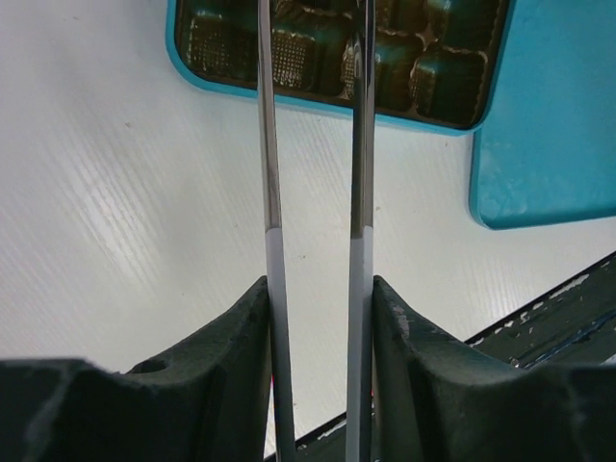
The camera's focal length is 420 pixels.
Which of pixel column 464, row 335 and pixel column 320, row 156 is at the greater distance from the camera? pixel column 464, row 335
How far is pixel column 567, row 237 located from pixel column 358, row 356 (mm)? 330
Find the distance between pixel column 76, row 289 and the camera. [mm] 259
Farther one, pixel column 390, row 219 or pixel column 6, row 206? pixel column 390, row 219
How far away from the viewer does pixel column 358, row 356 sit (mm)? 118
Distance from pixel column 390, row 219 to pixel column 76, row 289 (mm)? 212
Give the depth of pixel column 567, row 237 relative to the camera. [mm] 362
